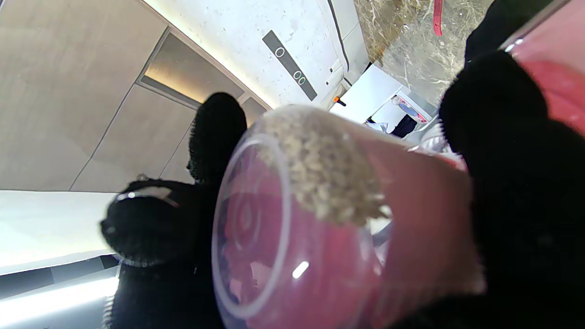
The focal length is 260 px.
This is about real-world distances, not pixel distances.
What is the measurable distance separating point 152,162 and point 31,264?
1.393 feet

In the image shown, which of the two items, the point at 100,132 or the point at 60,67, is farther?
the point at 100,132

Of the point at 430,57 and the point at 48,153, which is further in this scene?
the point at 430,57

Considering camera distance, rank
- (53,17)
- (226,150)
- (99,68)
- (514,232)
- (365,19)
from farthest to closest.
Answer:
(365,19)
(99,68)
(53,17)
(226,150)
(514,232)

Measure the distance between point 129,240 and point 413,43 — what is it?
906 mm

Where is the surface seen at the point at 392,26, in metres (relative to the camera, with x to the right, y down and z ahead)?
(0.305, -0.424, 0.791)

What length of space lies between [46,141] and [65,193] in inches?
8.69

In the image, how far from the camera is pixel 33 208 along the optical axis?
0.689 m

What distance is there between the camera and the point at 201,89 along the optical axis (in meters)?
0.815

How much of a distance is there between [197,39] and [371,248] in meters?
0.787

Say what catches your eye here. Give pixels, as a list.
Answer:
- cup (320, 259)

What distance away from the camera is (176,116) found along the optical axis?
83.1cm

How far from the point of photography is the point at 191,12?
2.097ft

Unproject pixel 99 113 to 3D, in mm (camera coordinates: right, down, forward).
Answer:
(-518, -137, 661)

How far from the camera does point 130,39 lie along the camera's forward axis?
58.9 centimetres

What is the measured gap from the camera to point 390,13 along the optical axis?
733mm

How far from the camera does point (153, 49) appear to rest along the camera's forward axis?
63.8 centimetres

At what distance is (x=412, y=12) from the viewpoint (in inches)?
25.03
